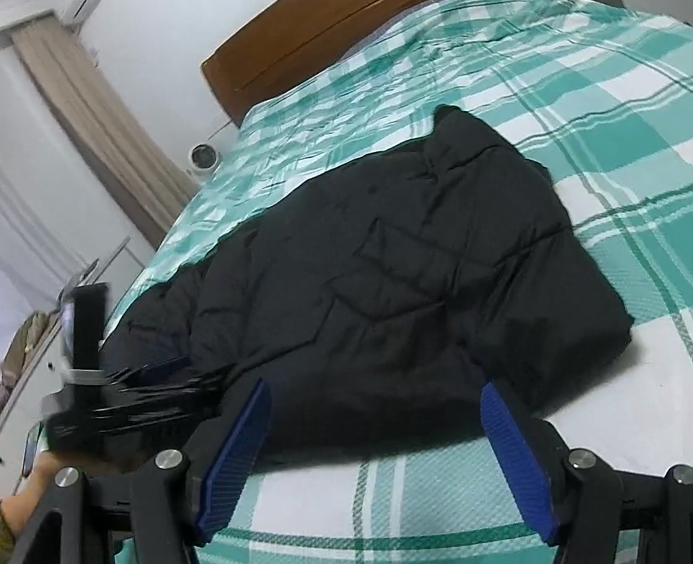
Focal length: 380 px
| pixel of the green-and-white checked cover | (692, 223) |
